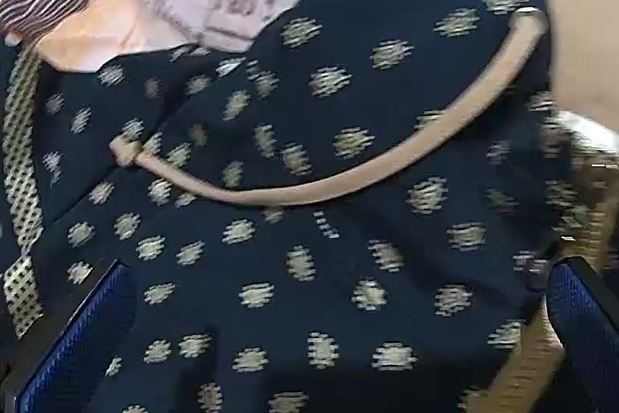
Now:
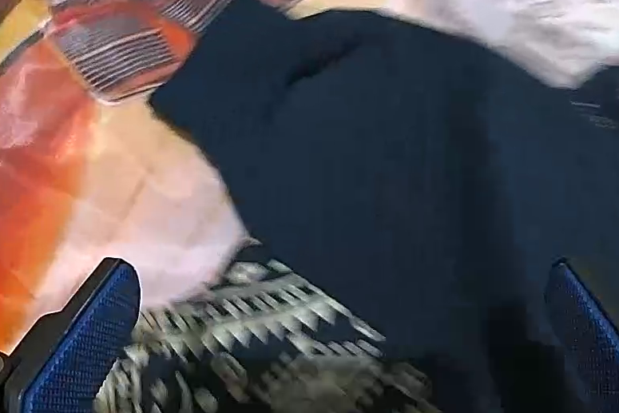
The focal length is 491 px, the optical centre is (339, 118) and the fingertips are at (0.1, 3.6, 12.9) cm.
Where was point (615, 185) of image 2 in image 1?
[274, 152]
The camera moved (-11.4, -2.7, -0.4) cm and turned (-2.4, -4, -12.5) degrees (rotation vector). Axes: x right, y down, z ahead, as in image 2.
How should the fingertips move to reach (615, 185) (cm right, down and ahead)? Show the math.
In image 1: (274, 152)
Lens distortion: too large to triangulate
Depth by eye ≈ 16.1 cm
Right of the camera ≈ 10.3 cm
Down from the camera ≈ 2.5 cm
From the fingertips = (right, down, depth) − fingertips = (10.3, 2.5, 16.1) − (0.1, 3.6, 12.9) = (10.2, -1.1, 3.2) cm
Between the fingers? no
